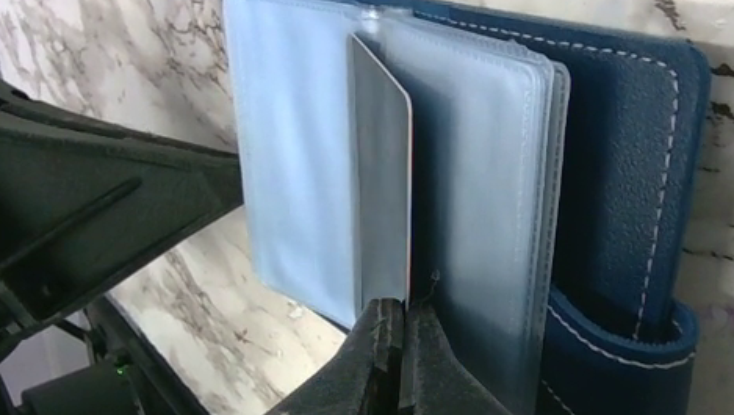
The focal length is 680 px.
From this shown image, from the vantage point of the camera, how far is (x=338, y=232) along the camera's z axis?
18.8cm

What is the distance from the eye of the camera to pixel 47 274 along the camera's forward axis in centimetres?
22.4

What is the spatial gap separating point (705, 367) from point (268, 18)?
0.135 m

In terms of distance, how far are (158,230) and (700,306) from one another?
0.169 meters

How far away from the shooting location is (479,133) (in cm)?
12.0

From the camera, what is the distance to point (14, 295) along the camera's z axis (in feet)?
0.701

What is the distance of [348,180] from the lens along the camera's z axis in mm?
176

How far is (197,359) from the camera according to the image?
34.8cm

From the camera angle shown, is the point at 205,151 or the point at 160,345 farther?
the point at 160,345

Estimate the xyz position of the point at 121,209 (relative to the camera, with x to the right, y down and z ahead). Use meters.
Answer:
(-0.078, 0.001, 0.224)

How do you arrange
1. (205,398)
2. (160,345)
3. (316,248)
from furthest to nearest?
(160,345) → (205,398) → (316,248)

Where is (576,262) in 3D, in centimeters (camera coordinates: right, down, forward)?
(3.9, 1.0, 12.3)

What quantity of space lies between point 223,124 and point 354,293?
10.0cm

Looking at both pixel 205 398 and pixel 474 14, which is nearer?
pixel 474 14

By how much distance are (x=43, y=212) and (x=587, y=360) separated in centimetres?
17.6

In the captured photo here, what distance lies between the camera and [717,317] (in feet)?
0.373

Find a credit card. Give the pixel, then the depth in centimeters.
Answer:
[381, 180], 15.2 centimeters

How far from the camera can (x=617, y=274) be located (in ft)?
0.382
